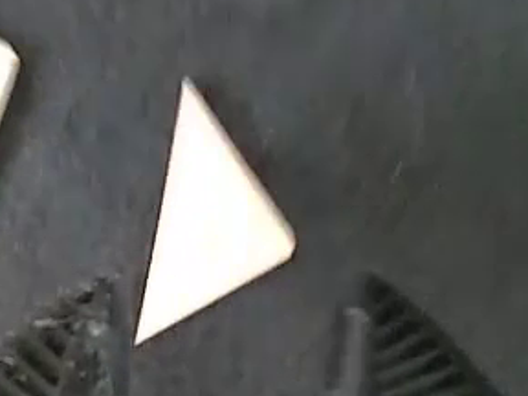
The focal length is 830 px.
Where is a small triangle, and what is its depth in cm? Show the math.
Location: (211, 215)
Edge pixels: (159, 212), (293, 236)
Apparent span = √((293 − 159)² + (236 − 212)²) = 136 px
True span ≈ 2.6 cm
Distance from the camera = focal length × true span ÷ apparent span = 830 × 2.6 ÷ 136 = 15.9 cm
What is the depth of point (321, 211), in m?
0.158
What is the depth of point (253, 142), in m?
0.153
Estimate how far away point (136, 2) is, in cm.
14.5
